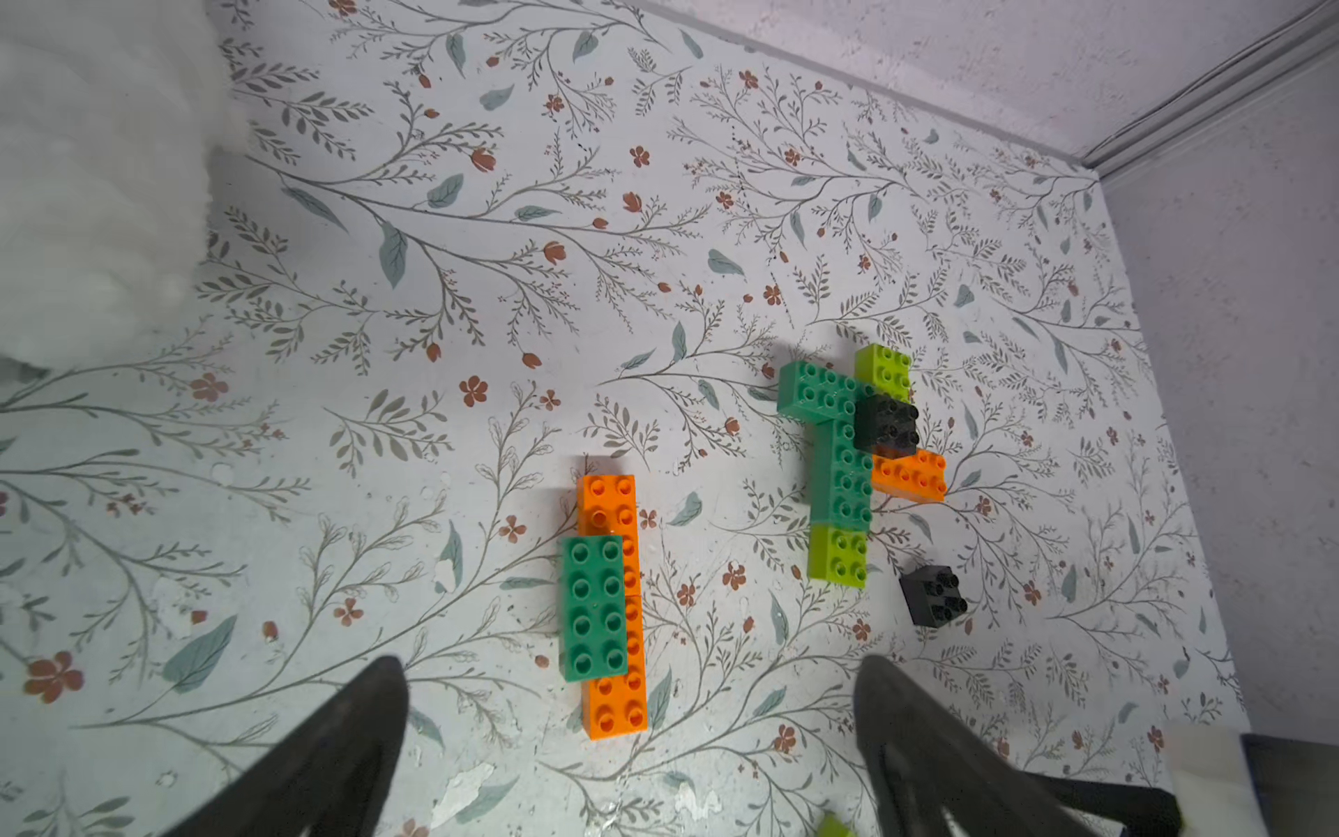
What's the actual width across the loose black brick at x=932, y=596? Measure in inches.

Maybe 1.6 inches.

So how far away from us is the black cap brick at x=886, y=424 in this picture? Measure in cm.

Depth: 30.6 centimetres.

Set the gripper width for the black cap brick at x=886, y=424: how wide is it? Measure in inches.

Just about 1.5 inches.

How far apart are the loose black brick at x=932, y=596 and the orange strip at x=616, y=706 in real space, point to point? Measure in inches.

~9.4 inches

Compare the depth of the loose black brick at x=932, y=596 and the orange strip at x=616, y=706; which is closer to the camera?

I'd say the orange strip.

